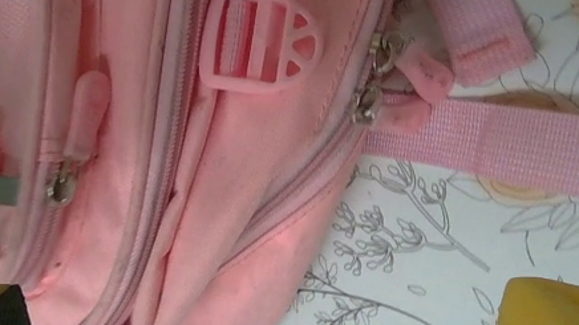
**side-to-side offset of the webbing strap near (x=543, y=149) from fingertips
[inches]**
Roughly 4 in right.

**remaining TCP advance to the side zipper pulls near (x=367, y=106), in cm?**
Still 8 cm.

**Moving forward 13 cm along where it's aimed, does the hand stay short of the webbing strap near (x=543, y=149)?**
no

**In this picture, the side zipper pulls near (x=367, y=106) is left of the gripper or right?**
Pretty sure it's right.

